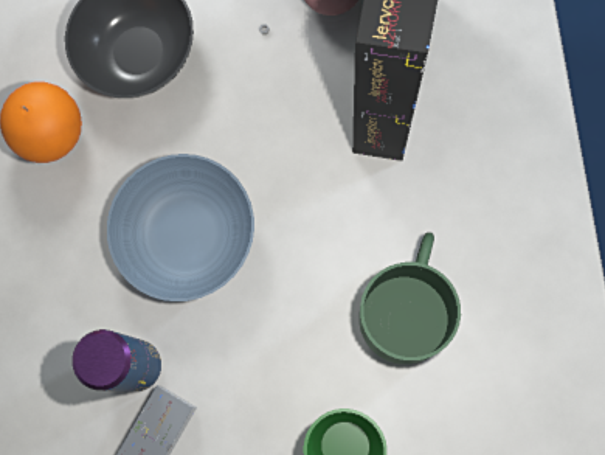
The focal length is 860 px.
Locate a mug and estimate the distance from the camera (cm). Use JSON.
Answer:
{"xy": [410, 309], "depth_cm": 85.1}

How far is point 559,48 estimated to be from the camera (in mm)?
900

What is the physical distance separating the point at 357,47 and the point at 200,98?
32.2 centimetres

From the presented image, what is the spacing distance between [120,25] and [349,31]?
0.812 feet

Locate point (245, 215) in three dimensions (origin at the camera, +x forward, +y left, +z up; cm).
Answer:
(85.4, 5.7, 1.2)

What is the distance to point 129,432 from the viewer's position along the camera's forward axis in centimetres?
82.1

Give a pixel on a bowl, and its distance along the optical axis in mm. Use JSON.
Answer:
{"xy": [129, 36], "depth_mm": 923}

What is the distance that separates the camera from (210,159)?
2.808 feet

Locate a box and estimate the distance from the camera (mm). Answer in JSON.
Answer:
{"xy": [152, 437], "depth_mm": 818}

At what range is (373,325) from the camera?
850 mm

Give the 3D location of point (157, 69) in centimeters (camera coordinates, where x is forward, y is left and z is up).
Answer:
(91.4, 15.5, 17.0)

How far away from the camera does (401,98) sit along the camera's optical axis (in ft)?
2.33

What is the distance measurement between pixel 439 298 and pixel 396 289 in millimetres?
43

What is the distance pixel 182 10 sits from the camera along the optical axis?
0.90 meters

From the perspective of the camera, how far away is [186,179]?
0.88 m

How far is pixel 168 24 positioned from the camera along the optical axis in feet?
3.01
